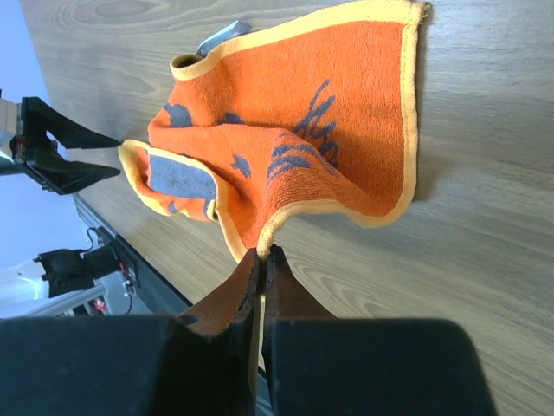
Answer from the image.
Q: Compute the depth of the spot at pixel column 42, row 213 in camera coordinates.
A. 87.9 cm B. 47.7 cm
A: A. 87.9 cm
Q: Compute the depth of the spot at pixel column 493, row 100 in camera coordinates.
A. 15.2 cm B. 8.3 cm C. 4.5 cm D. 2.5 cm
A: A. 15.2 cm
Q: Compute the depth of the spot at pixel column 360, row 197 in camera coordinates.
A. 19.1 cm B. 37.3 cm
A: A. 19.1 cm
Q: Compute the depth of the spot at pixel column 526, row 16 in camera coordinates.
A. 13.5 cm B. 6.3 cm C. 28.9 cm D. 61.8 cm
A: A. 13.5 cm
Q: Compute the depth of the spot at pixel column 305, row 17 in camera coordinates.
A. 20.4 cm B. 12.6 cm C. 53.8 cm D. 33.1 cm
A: A. 20.4 cm
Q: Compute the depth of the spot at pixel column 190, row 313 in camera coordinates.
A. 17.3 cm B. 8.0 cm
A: B. 8.0 cm
